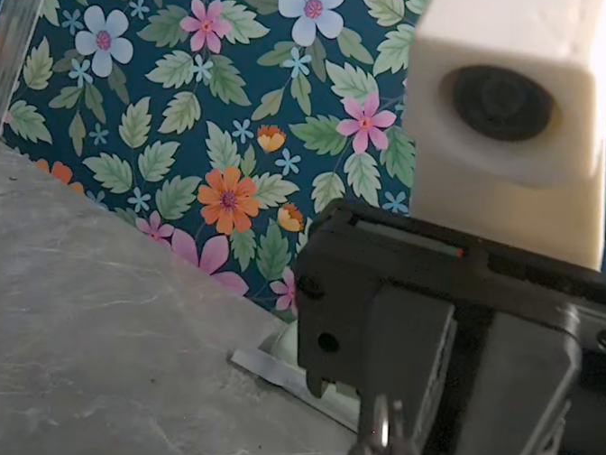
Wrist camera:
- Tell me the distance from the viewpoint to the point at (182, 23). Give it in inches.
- 32 in or so.
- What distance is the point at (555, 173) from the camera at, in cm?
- Depth: 10 cm.
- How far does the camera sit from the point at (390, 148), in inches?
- Close to 30 in.
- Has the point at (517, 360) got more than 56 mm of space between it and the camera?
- yep
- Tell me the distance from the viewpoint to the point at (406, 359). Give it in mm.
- Looks like 138 mm.
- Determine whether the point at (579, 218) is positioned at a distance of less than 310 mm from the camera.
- yep
